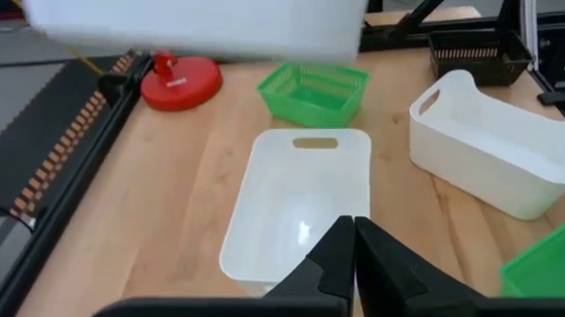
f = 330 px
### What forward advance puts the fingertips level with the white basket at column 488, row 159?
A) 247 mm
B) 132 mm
A) 247 mm

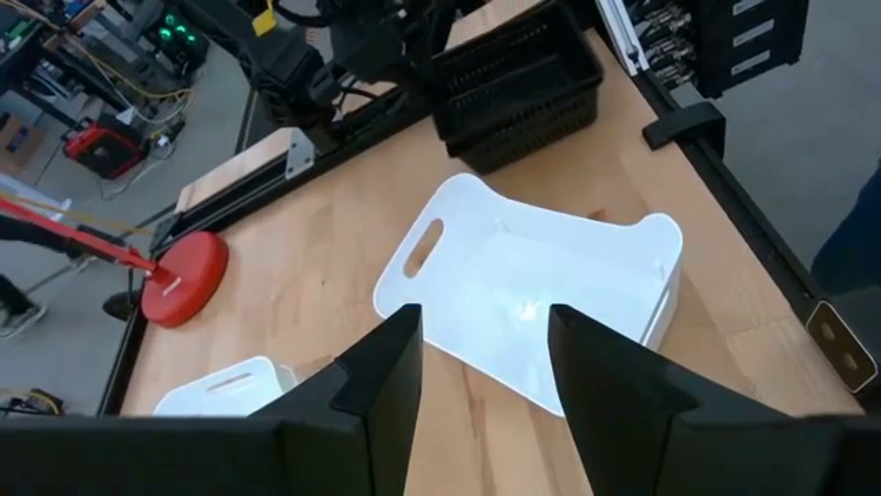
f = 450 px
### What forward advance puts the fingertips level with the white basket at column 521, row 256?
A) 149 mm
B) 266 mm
B) 266 mm

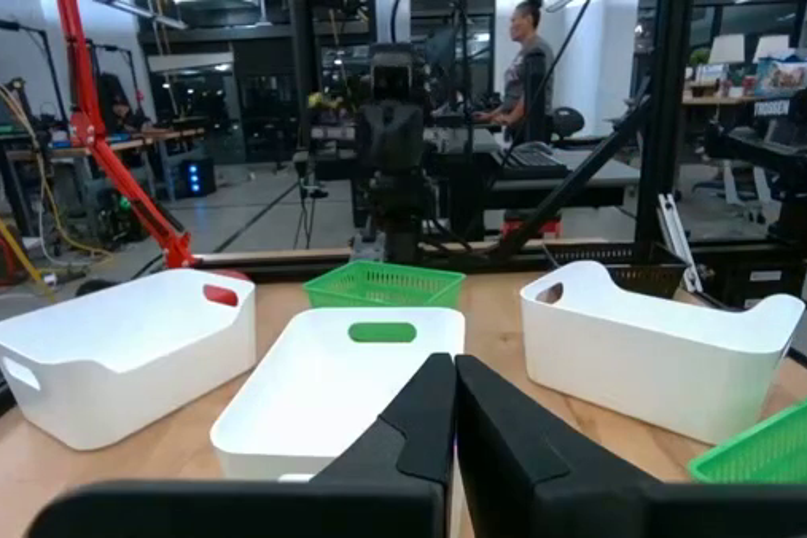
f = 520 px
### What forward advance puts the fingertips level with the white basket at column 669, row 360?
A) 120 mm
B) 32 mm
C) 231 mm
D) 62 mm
C) 231 mm

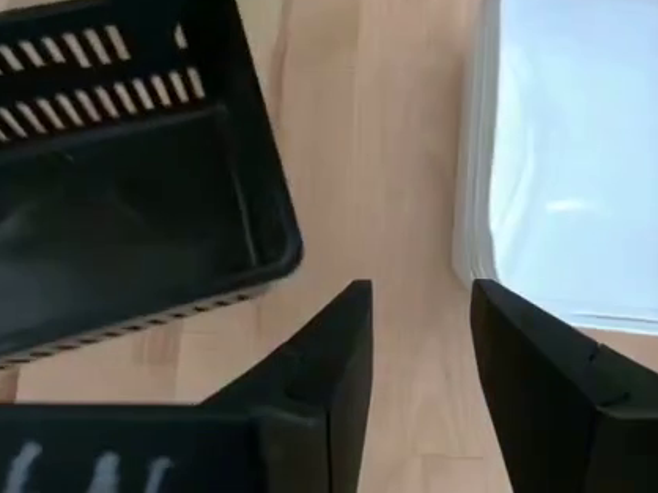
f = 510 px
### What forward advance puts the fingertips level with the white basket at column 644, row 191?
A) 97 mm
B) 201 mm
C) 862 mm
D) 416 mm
B) 201 mm

